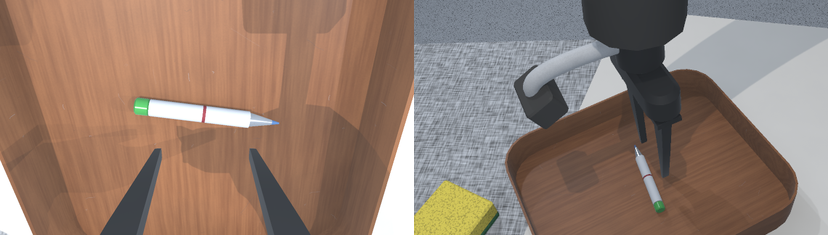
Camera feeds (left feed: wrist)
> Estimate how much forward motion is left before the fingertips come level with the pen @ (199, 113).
2.3 cm
